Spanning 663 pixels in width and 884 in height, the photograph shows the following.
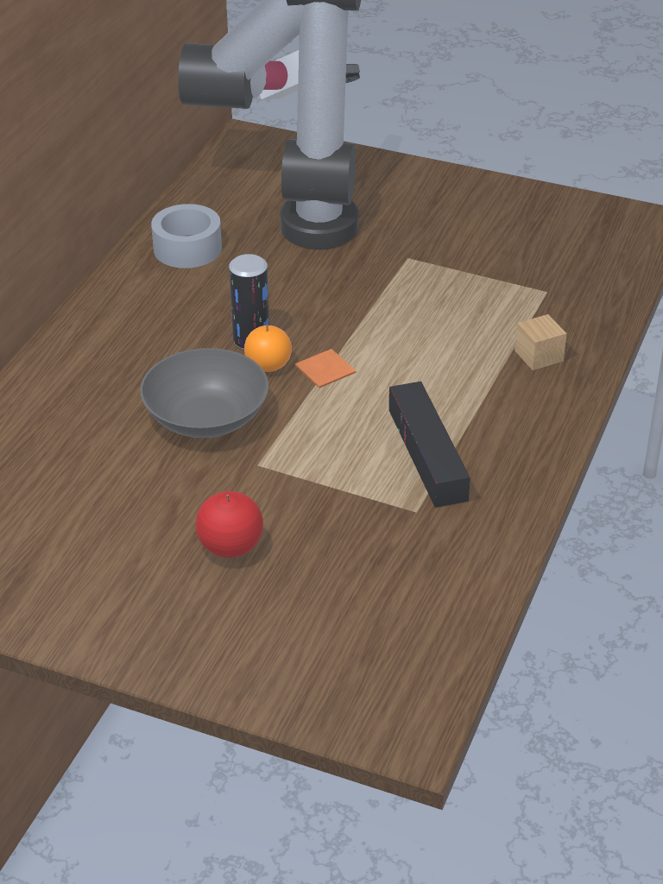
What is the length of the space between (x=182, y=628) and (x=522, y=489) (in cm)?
48.5

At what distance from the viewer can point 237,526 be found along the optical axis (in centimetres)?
194.4

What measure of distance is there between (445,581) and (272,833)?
95.5cm

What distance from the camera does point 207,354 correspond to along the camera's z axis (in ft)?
7.325

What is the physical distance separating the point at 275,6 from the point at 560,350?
65.6 centimetres

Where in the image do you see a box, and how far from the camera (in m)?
(429, 445), 2.088 m

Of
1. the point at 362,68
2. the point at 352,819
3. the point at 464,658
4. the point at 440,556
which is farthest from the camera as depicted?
the point at 362,68

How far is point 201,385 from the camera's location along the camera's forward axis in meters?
2.234

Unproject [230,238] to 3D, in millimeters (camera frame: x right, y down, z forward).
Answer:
(-158, -317, 2532)

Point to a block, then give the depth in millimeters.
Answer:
(540, 342), 2246 millimeters

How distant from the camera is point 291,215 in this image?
251.8 centimetres

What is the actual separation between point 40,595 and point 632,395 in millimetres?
1996

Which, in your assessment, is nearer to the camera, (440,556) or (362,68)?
(440,556)

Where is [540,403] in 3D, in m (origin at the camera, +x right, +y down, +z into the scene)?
(0.286, -0.053, 2.219)

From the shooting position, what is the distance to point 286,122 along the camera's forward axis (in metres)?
4.577

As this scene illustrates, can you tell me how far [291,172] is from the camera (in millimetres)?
2444

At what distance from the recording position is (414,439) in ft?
6.882

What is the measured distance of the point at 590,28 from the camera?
5013 millimetres

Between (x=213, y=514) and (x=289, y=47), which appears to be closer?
(x=213, y=514)
